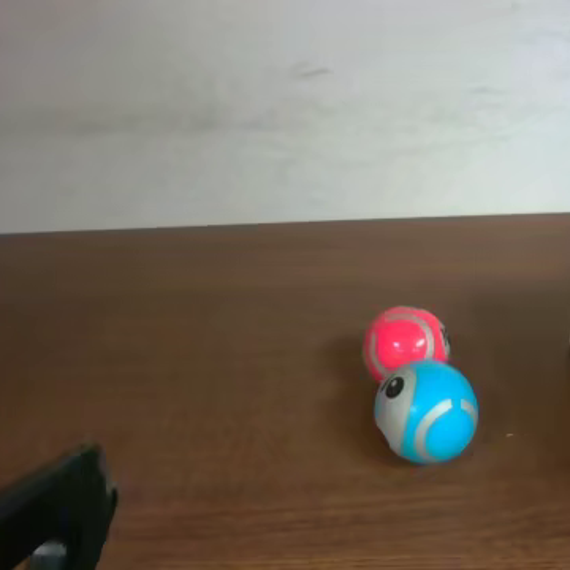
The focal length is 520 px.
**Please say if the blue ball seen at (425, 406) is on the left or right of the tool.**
Right.

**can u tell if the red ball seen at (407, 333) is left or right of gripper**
Right.

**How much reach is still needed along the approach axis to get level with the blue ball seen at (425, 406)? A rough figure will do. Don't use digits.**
Fifteen centimetres.

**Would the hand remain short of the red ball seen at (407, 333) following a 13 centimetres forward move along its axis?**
Yep.

